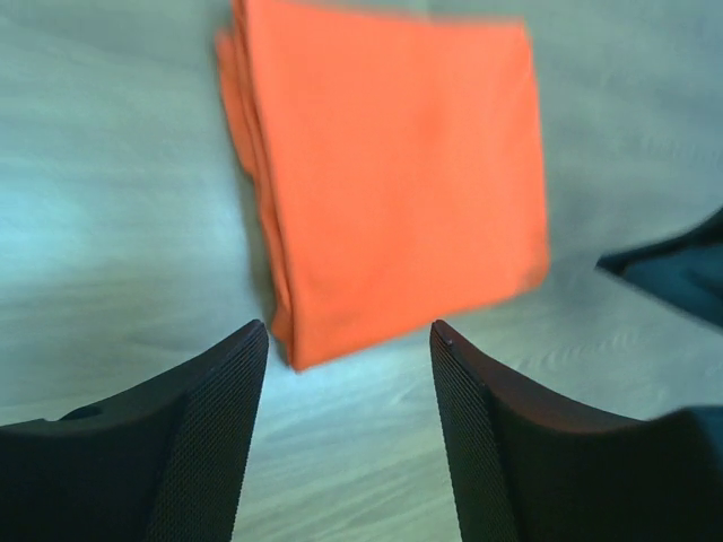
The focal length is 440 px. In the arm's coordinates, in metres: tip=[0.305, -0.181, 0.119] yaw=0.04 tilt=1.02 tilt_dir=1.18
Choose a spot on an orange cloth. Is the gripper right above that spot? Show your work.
Orange cloth: pixel (385, 130)
Where the gripper would land: (239, 306)
Offset right in the image ≈ 0.084 m
Offset up in the image ≈ 0.106 m
Image right, in the arm's axes = (cos(yaw), sin(yaw)) = (cos(0.04), sin(0.04)) = (0.999, 0.040)
Image up, in the arm's axes = (-sin(yaw), cos(yaw)) = (-0.040, 0.999)
Move = offset right × image right + offset up × image up = 0.084 × (0.999, 0.040) + 0.106 × (-0.040, 0.999) = (0.080, 0.109) m
Target = tip + move = (0.305, -0.181) + (0.080, 0.109) = (0.385, -0.072) m
Length of the move = √(0.080² + 0.109²) = 0.135 m
Lined up (within 0.02 m)? 0.135 ≥ 0.02, so no
